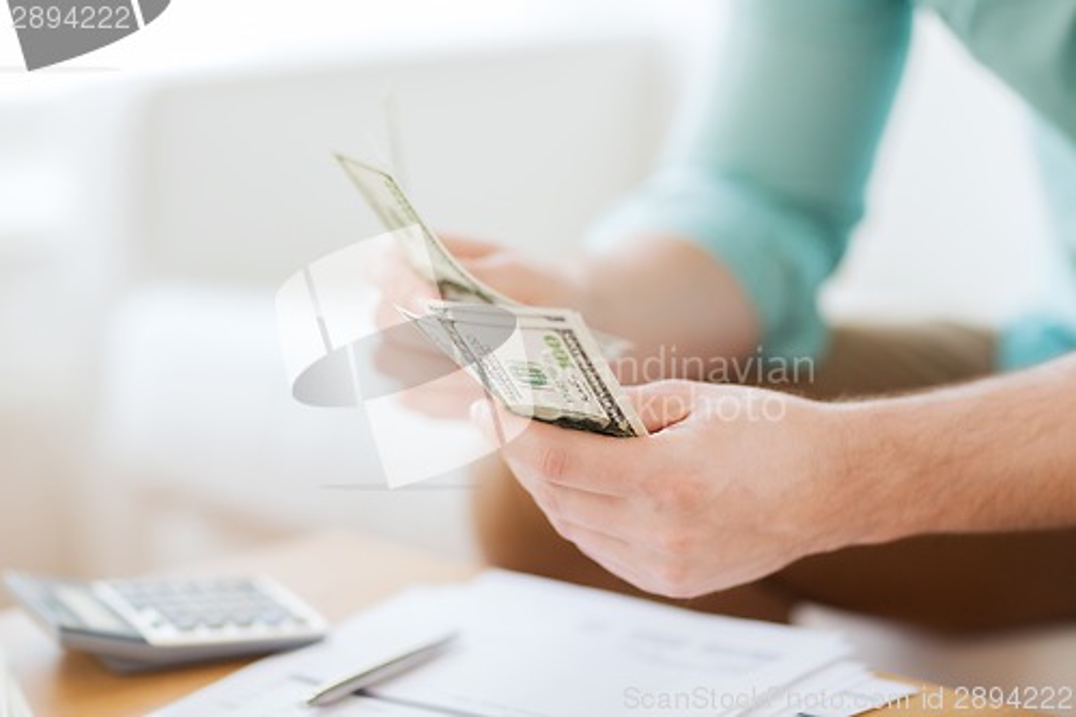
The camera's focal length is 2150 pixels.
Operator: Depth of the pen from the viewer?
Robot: Maybe 1.061 meters.
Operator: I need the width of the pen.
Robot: That'd be about 0.008 meters.
